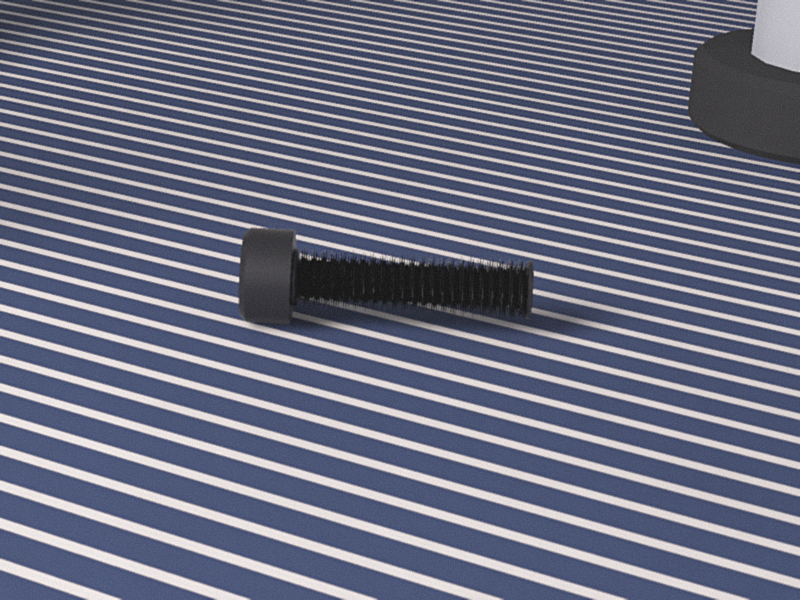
[INFO] dist the bolt located at 313,279 to the spot at pixel 792,149 (cm): 28.7
[INFO] the bolt located at 313,279 distance to camera (cm): 60.0
[INFO] the spot at pixel 523,235/the spot at pixel 707,112 farther from lens: spot at pixel 707,112
